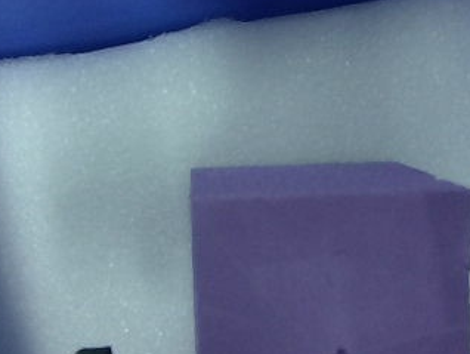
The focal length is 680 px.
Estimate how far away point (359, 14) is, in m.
0.20
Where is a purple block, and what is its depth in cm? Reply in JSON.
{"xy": [331, 268], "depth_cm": 13.7}
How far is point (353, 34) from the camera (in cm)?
20.0
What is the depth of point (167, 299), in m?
0.20
